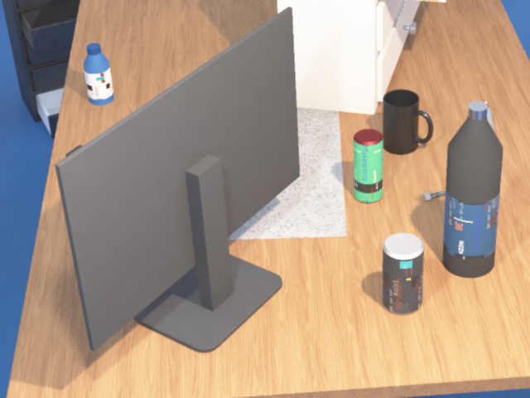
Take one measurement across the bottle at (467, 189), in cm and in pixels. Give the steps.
Real size ≈ 8.7 cm
Edges: (445, 188), (500, 191)
Apparent size = √((500 − 445)² + (191 − 188)²) = 55 px
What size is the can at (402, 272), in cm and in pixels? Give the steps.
Real size ≈ 13.3 cm
Edges: (402, 313), (403, 233)
Apparent size = √((403 − 402)² + (313 − 233)²) = 80 px
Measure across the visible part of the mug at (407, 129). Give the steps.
Real size ≈ 12.4 cm
Edges: (407, 89), (407, 153)
Apparent size = 153 − 89 = 64 px
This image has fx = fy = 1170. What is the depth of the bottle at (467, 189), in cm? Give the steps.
Distance from the camera = focal length × real size ÷ apparent size = 1170 × 8.7 ÷ 55 = 185.1 cm
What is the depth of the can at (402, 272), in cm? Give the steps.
Distance from the camera = focal length × real size ÷ apparent size = 1170 × 13.3 ÷ 80 = 194.5 cm
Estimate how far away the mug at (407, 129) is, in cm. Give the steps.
Distance from the camera = focal length × real size ÷ apparent size = 1170 × 12.4 ÷ 64 = 226.7 cm
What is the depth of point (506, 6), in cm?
410.9
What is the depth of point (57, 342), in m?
1.889
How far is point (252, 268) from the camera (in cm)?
200.1
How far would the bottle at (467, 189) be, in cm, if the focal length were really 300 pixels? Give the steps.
Distance from the camera = focal length × real size ÷ apparent size = 300 × 8.7 ÷ 55 = 47.5 cm
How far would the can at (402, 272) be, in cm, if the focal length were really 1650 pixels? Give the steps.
Distance from the camera = focal length × real size ÷ apparent size = 1650 × 13.3 ÷ 80 = 274.3 cm
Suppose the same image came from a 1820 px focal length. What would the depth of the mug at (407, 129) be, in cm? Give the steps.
Distance from the camera = focal length × real size ÷ apparent size = 1820 × 12.4 ÷ 64 = 352.6 cm
